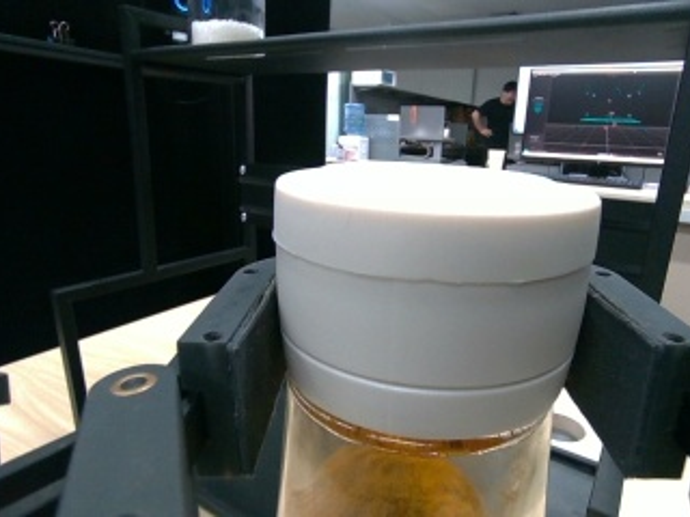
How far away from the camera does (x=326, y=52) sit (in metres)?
0.270

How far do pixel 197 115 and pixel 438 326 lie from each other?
1589mm

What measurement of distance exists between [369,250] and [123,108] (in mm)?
1445

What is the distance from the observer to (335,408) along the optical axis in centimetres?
7.5

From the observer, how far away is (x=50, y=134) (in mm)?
1186

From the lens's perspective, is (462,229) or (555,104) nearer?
(462,229)

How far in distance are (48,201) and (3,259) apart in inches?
6.65

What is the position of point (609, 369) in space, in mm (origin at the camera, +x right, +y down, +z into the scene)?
(45, 19, 77)

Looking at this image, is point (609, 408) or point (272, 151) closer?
point (609, 408)

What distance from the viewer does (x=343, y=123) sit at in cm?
549.2

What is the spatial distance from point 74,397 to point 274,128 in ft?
4.127

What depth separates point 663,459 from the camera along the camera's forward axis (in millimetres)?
70

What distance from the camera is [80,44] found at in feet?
3.953

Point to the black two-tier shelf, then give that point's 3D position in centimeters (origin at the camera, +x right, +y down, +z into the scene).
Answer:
(136, 162), at (-15.8, -7.4, 37.1)

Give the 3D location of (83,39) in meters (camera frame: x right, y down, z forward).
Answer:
(-0.647, -0.543, 1.207)

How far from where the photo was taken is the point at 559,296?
70mm

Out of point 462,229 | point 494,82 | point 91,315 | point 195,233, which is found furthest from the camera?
point 494,82

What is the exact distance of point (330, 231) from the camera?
6.7 cm
